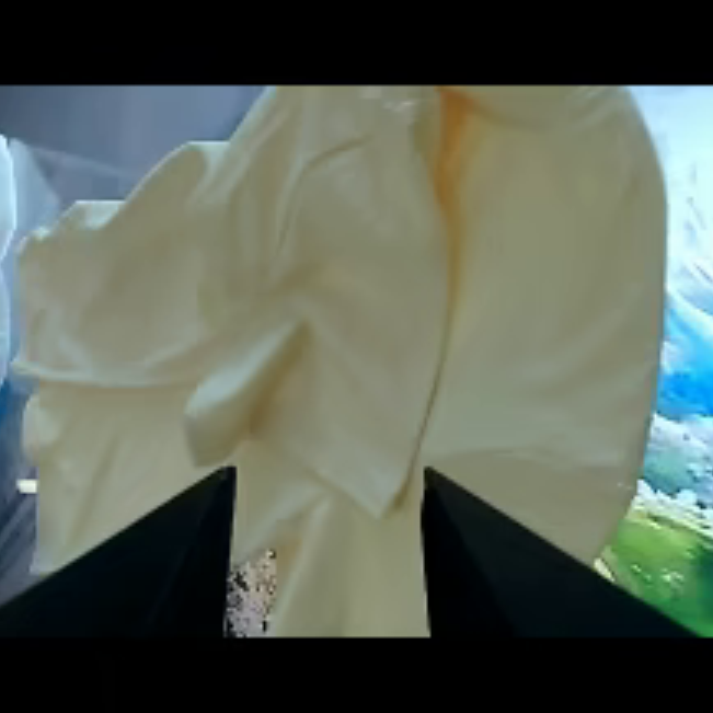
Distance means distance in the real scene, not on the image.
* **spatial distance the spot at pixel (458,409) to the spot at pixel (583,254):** 98 millimeters
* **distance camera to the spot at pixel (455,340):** 410 millimeters
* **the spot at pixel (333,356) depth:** 457 millimeters
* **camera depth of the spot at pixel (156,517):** 133 millimeters
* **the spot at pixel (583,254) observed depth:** 358 millimeters
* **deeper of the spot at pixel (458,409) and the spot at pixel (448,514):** the spot at pixel (458,409)
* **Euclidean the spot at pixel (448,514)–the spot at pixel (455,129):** 327 millimeters
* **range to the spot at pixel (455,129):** 427 millimeters
